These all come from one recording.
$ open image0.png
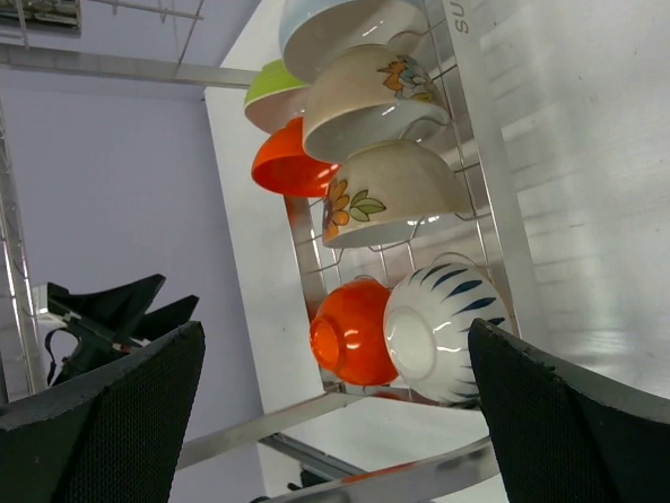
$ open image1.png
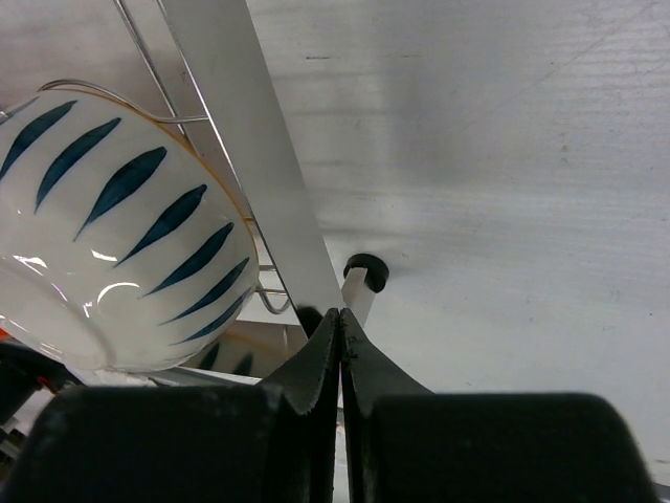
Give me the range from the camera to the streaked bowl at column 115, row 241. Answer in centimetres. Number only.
11.7
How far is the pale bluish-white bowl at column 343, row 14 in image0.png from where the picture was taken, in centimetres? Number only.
31.9
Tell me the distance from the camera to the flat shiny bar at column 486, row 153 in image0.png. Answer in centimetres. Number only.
29.4
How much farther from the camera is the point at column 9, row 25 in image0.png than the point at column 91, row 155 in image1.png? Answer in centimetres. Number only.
28.1
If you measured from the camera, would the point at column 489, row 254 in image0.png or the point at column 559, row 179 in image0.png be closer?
point at column 559, row 179 in image0.png
